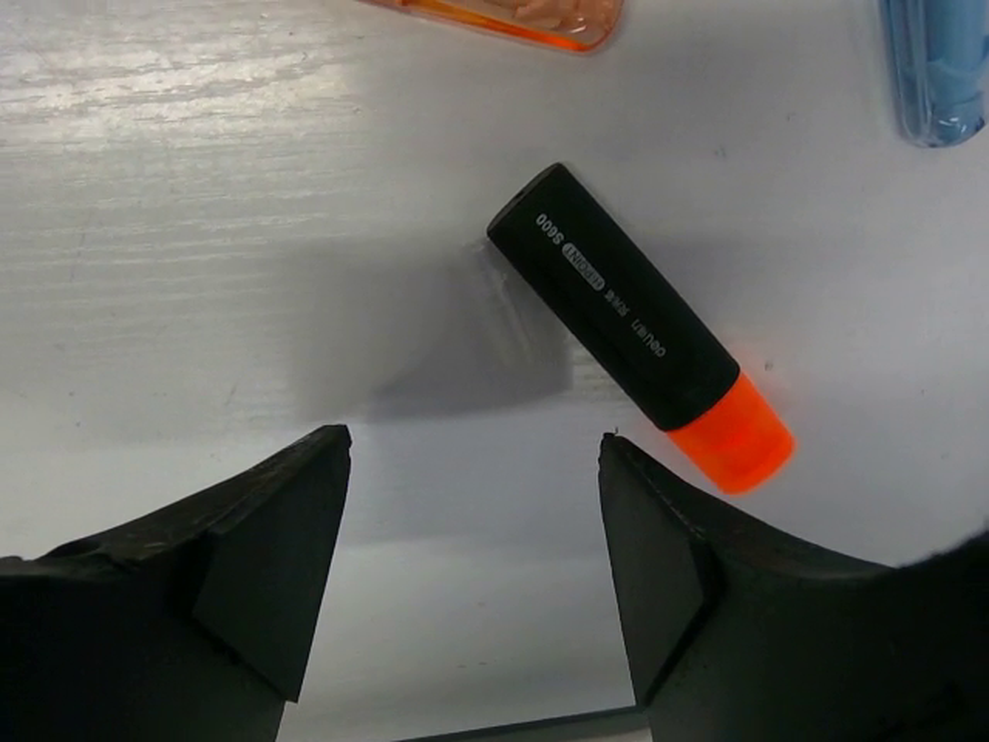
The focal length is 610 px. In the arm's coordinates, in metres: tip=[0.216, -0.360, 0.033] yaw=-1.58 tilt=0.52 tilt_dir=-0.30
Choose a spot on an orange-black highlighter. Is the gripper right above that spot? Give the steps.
Orange-black highlighter: pixel (553, 232)
Going straight down, the gripper lands at: (461, 409)
Offset right in the picture ≈ 0.022 m
Offset up in the picture ≈ 0.050 m
Picture right, in the arm's axes = (cos(yaw), sin(yaw)) = (cos(-1.58), sin(-1.58)) = (-0.009, -1.000)
Picture up, in the arm's axes = (-sin(yaw), cos(yaw)) = (1.000, -0.009)
Move = offset right · picture right + offset up · picture up = 0.022 · (-0.009, -1.000) + 0.050 · (1.000, -0.009) = (0.050, -0.022) m
Target = tip + move = (0.216, -0.360) + (0.050, -0.022) = (0.266, -0.382) m
Distance to move = √(0.050² + (-0.022)²) = 0.055 m
Lined up (within 0.02 m)? 0.055 ≥ 0.02, so no
